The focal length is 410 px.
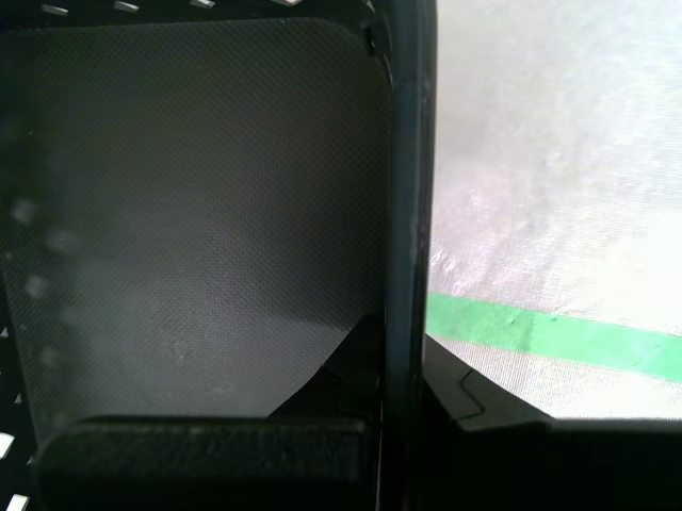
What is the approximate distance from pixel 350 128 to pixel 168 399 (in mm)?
127

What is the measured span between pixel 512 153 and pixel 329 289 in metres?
0.090

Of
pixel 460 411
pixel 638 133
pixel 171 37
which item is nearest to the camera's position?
pixel 460 411

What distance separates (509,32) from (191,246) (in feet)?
0.474

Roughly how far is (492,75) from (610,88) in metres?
0.044

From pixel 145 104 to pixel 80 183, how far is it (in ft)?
0.131

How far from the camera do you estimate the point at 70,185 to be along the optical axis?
0.153 m

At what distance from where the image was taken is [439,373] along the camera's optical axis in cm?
7.3

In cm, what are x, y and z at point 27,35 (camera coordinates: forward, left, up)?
(14.4, 11.3, 7.8)

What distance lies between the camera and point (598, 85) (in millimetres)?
156

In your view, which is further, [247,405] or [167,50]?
[247,405]

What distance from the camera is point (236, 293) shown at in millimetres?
152

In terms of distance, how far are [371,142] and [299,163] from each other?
2.5 cm

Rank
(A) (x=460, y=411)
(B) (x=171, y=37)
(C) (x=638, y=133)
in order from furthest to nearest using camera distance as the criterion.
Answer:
(C) (x=638, y=133), (B) (x=171, y=37), (A) (x=460, y=411)

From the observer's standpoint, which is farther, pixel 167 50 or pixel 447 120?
pixel 447 120

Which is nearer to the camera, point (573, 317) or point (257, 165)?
point (257, 165)

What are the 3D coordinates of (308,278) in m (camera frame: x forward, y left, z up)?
(0.147, 0.014, -0.007)

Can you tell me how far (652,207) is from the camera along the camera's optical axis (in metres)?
0.160

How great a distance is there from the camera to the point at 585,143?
0.523ft

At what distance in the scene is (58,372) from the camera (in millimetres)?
171

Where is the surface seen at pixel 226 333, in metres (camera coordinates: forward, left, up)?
(0.156, 0.046, -0.029)

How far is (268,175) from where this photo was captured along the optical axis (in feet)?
0.464

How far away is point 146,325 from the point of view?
16.1 centimetres
